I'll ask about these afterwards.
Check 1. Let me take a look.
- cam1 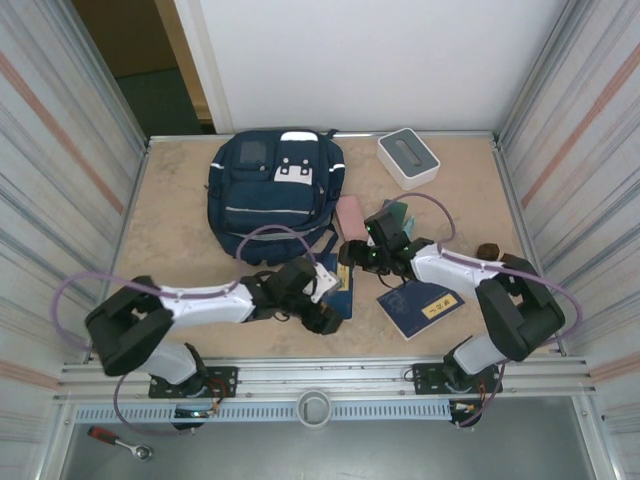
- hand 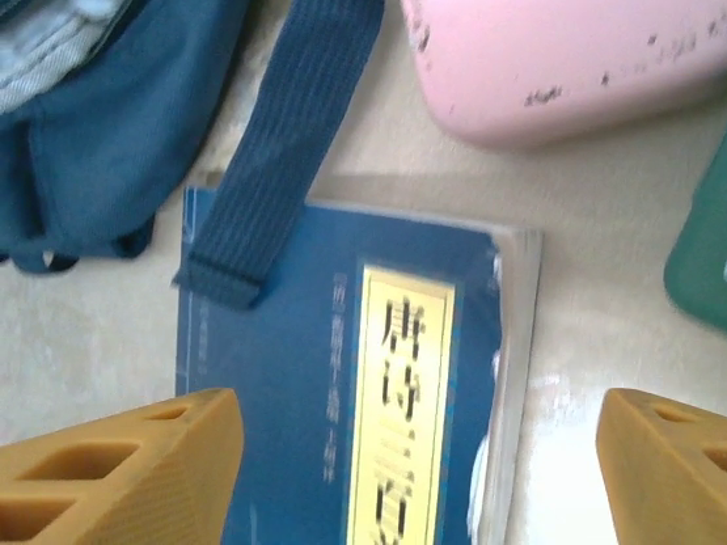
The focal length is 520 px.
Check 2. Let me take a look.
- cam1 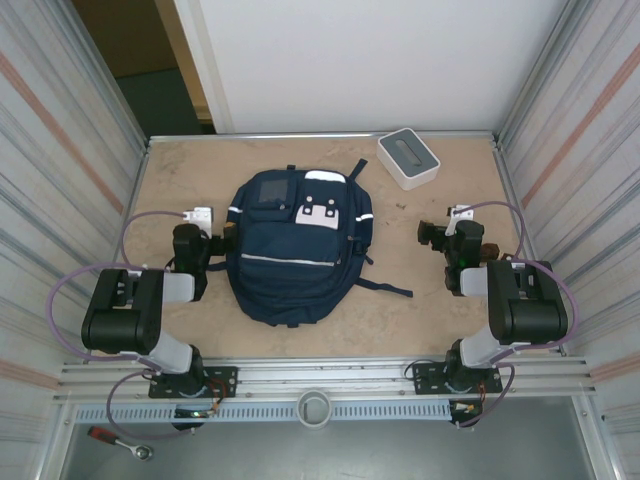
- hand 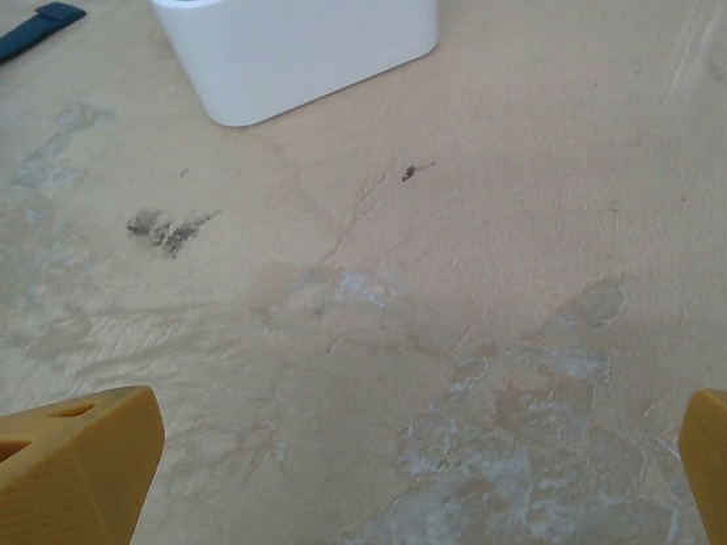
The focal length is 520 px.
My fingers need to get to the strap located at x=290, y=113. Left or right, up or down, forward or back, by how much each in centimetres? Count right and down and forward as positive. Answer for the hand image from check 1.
[-3.9, -3.4, 8.2]
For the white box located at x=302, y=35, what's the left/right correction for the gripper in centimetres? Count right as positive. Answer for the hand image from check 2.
-5.0
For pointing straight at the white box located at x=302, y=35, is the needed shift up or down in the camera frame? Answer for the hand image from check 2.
up
